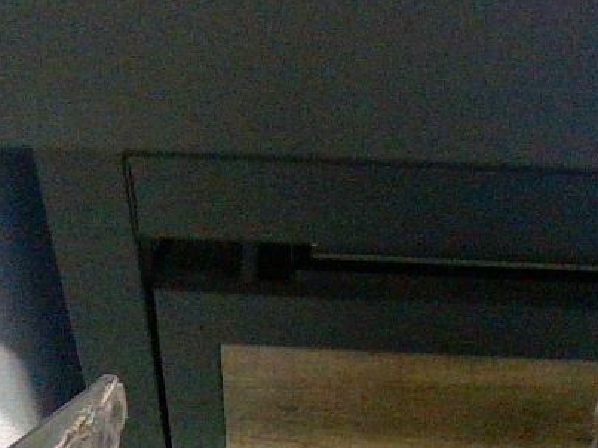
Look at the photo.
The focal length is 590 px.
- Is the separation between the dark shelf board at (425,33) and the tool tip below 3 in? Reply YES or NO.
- NO
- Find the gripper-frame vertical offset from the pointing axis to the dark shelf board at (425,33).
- up 1.9 in
